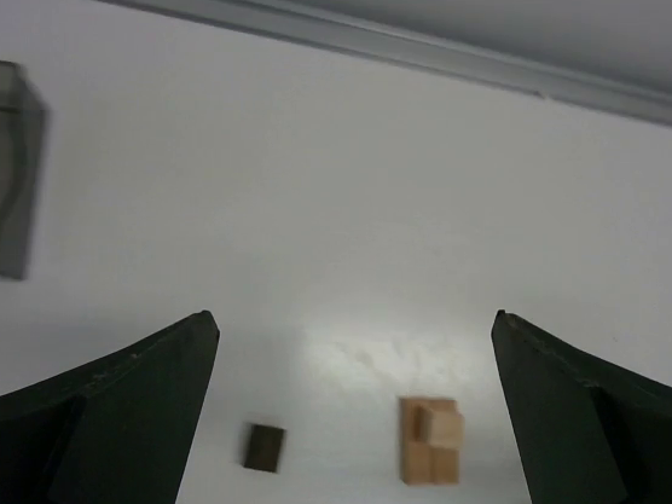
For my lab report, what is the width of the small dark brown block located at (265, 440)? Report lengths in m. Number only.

0.028

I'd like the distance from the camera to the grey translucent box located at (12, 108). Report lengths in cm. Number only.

39.2

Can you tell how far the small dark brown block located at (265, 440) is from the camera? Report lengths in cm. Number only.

39.1

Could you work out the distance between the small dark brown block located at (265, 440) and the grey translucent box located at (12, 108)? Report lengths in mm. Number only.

348

